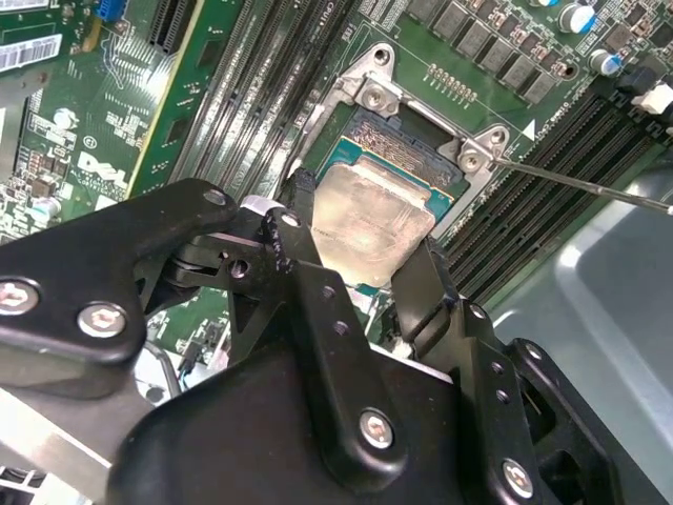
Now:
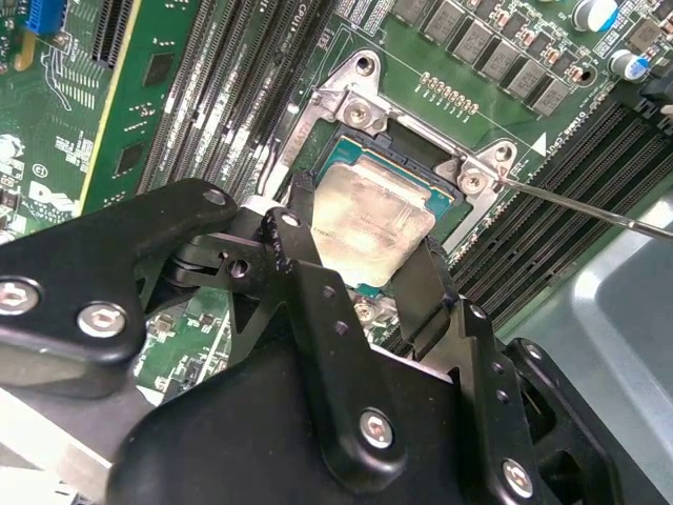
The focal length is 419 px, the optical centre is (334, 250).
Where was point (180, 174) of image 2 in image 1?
[215, 148]
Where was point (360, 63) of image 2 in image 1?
[377, 54]
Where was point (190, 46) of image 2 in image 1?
[234, 35]
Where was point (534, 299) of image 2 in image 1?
[523, 270]
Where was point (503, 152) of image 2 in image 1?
[497, 135]
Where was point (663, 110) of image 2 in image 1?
[632, 101]
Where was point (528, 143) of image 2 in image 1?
[519, 128]
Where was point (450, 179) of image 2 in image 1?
[451, 159]
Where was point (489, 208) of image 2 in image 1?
[484, 186]
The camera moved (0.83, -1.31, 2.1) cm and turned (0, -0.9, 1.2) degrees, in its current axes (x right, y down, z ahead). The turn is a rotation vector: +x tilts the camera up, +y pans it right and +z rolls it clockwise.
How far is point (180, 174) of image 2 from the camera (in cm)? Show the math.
Match in image 1: (215, 148)
Lens distortion: small
With the camera's turn undone = (215, 148) rotated by (0, 0.9, -1.2) degrees = (220, 151)
Shift in x = 220 - 180 = 40 px
Pixels from centre = 220 - 334 = -114 px
Depth = (focal length × move right - pixels from centre × move ahead) / shift = (419 × 0.83 - (-114) × 2.1) / 40 = (347.77 - (-239.4)) / 40 = 587.17 / 40 = 14.7 cm
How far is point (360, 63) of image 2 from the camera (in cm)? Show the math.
Match in image 1: (377, 54)
Lens distortion: small
With the camera's turn undone = (377, 54) rotated by (0, 0.9, -1.2) degrees = (380, 53)
Shift in x = 380 - 360 = 20 px
Pixels from centre = 380 - 334 = 46 px
Depth = (focal length × move right - pixels from centre × move ahead) / shift = (419 × 0.83 - 46 × 2.1) / 20 = (347.77 - 96.6) / 20 = 251.17 / 20 = 12.6 cm
